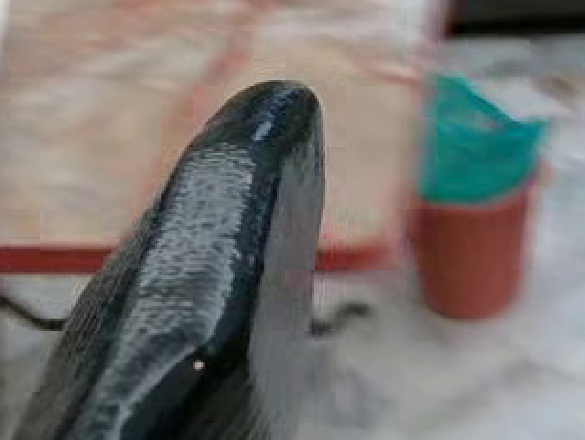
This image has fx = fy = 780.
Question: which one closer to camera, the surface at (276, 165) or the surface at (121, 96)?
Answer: surface at (276, 165)

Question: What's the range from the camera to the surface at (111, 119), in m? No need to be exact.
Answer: 0.48

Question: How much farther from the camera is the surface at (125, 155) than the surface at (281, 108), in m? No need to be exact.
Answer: 0.36

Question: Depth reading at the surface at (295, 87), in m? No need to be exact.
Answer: 0.09

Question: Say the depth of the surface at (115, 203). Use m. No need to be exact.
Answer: 0.40

